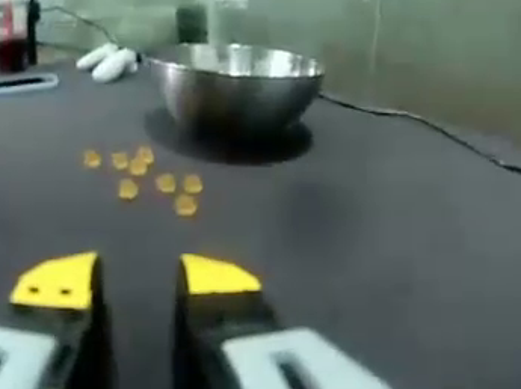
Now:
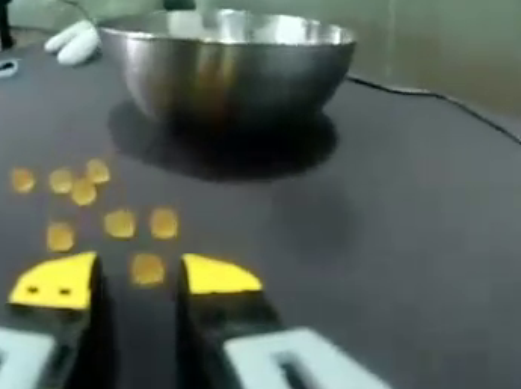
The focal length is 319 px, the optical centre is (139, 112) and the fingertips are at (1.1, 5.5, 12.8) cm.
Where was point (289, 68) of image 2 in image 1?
[277, 94]
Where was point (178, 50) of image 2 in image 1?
[201, 78]
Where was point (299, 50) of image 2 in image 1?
[285, 81]
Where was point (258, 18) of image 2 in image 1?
[259, 52]
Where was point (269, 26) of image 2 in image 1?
[266, 59]
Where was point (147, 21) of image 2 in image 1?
[176, 54]
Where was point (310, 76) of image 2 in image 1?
[291, 99]
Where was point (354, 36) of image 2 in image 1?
[323, 70]
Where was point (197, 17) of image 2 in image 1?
[212, 50]
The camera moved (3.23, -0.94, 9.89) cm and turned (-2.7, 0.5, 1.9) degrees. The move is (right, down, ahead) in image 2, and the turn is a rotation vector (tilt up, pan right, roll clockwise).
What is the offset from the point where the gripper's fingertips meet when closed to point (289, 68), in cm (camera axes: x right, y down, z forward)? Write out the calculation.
Same point in image 1: (277, 94)
Lens distortion: too large to triangulate
Estimated depth ≈ 14.4 cm
Right of the camera ≈ 7.4 cm
Down from the camera ≈ -2.2 cm
From the fingertips = (right, down, depth) − fingertips = (7.4, -2.2, 14.4) − (1.1, 5.5, 12.8) = (6.3, -7.7, 1.6) cm
Between the fingers? no
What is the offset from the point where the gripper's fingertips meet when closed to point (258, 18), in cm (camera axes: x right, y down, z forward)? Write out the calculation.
Same point in image 1: (259, 52)
Lens distortion: too large to triangulate
Estimated depth ≈ 29.5 cm
Right of the camera ≈ 12.0 cm
Down from the camera ≈ -9.4 cm
From the fingertips = (right, down, depth) − fingertips = (12.0, -9.4, 29.5) − (1.1, 5.5, 12.8) = (10.9, -14.9, 16.7) cm
Between the fingers? no
